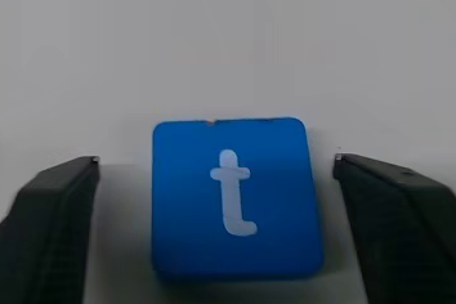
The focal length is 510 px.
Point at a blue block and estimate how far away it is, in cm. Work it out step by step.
Pixel: (232, 184)
Endpoints: (152, 201), (314, 198)
Apparent size = √((314 - 152)² + (201 - 198)²) = 162 px
Physical size ≈ 3.4 cm
Depth = focal length × physical size / apparent size = 510 × 3.4 / 162 = 10.7 cm
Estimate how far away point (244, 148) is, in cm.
11.1
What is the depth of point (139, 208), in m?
0.12
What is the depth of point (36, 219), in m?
0.07
